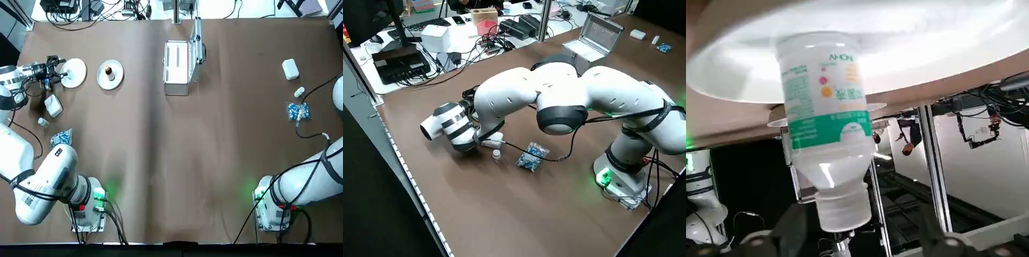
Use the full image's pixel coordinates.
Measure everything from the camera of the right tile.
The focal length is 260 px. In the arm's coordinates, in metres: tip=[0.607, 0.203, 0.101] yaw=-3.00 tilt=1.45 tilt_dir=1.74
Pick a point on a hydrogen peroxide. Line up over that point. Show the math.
Hydrogen peroxide: pixel (826, 133)
Going straight down, the gripper lands at: (863, 213)
Error right in the picture ~ -0.006 m
Error up in the picture ~ 0.027 m
Picture right, in the arm's axes = (cos(yaw), sin(yaw)) = (cos(-3.00), sin(-3.00)) = (-0.990, -0.141)
Picture up, in the arm's axes = (-sin(yaw), cos(yaw)) = (0.141, -0.990)
Move = error right * picture right + error up * picture up = -0.006 * (-0.990, -0.141) + 0.027 * (0.141, -0.990) = (0.010, -0.026) m
New position = tip + move = (0.607, 0.203) + (0.010, -0.026) = (0.617, 0.177) m
Distance to move = sqrt(0.010**2 + (-0.026)**2) = 0.028 m
Already lined up (within 0.02 m)? 0.028 >= 0.02, so no
